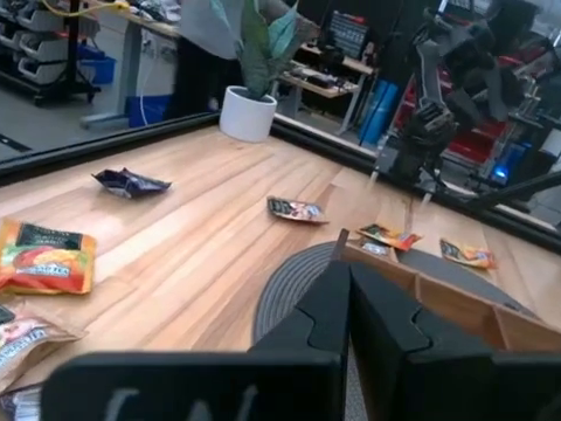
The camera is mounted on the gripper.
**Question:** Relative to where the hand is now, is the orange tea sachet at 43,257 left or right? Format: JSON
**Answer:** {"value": "left"}

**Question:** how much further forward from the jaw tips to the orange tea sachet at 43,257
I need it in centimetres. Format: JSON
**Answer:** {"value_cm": 16.0}

